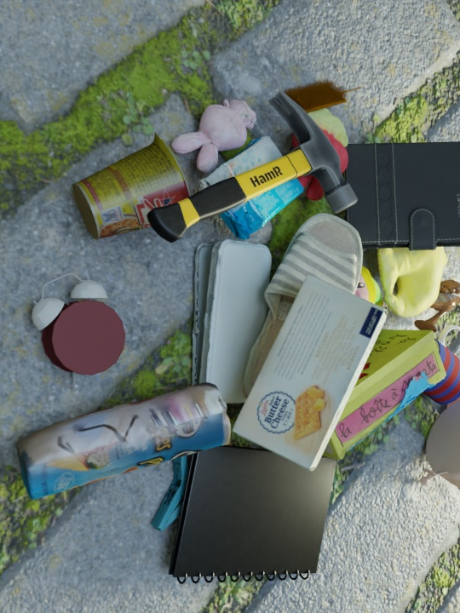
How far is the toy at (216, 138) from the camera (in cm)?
98.2
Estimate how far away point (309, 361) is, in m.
0.901
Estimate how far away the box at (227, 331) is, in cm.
99.2
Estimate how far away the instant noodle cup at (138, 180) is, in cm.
89.7
